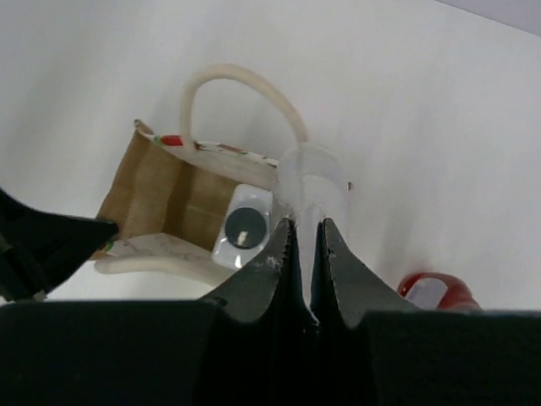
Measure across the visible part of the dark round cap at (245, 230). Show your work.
Actual span ≈ 3.5 cm
Edge pixels: (245, 207), (245, 249)
Span in pixels = 249 - 207 = 42 px
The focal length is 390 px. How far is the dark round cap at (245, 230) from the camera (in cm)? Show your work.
Distance = focal length * actual span / span in pixels = 390 * 3.5 / 42 = 32.5 cm
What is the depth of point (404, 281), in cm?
48.8
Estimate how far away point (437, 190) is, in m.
0.519
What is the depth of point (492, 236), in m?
0.511
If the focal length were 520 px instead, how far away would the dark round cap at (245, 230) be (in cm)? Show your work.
Distance = focal length * actual span / span in pixels = 520 * 3.5 / 42 = 43.3 cm
